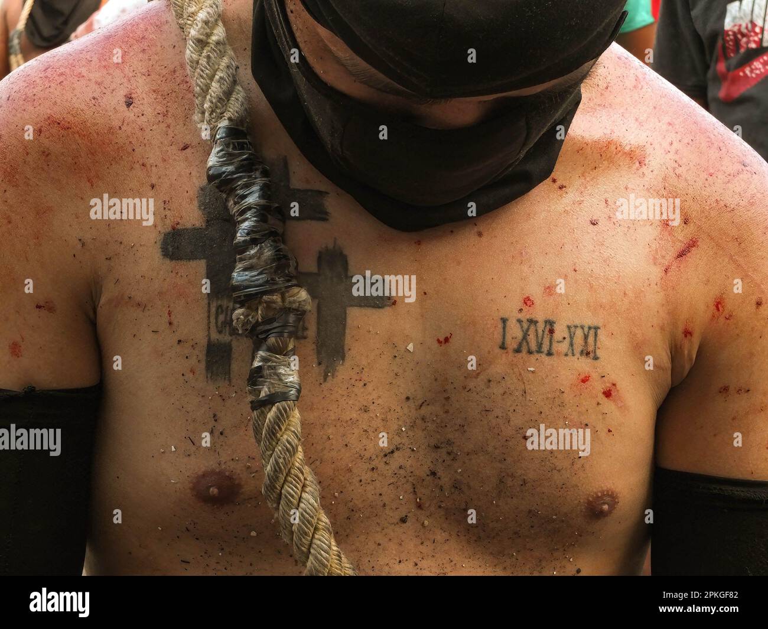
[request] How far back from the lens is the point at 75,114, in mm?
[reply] 887 mm.
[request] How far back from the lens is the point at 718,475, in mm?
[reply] 944 mm.
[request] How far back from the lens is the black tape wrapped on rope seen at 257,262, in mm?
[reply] 856 mm.
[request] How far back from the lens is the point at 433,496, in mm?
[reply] 907 mm.
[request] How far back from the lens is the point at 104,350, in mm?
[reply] 895 mm.
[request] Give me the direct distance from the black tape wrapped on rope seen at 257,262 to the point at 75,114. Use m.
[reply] Best guess: 0.146 m.
